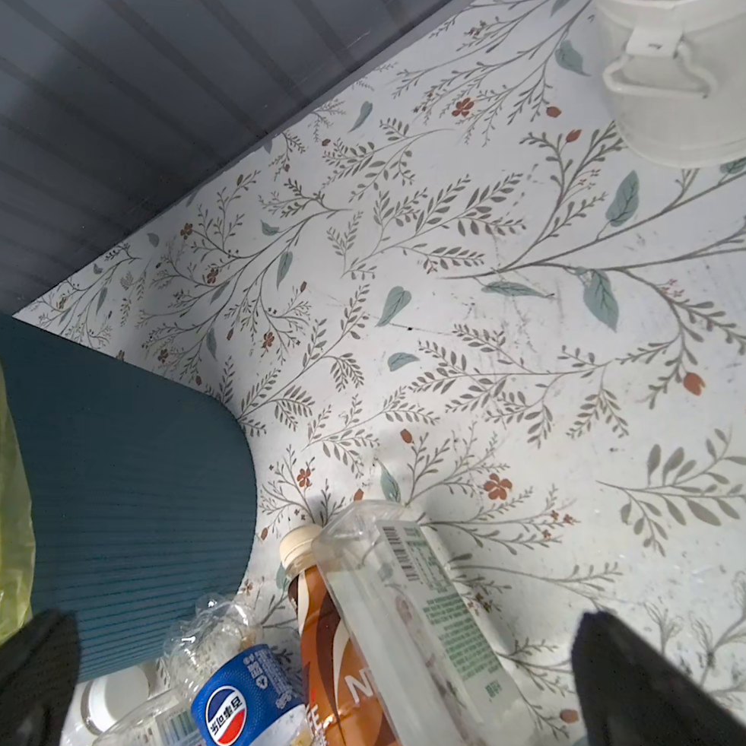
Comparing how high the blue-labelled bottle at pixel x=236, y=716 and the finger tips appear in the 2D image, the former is lower.
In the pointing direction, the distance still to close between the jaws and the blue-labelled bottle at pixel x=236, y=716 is 10.9 cm.
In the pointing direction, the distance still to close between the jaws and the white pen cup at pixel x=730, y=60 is 16.8 cm.
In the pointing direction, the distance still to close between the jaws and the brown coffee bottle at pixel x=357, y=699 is 9.1 cm.
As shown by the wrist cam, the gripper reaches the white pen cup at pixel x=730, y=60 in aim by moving up.
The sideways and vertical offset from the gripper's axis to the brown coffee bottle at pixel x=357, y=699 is 1.8 cm to the right and 17.1 cm down.
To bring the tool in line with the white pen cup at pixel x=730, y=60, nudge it right.
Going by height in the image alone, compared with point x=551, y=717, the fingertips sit higher.
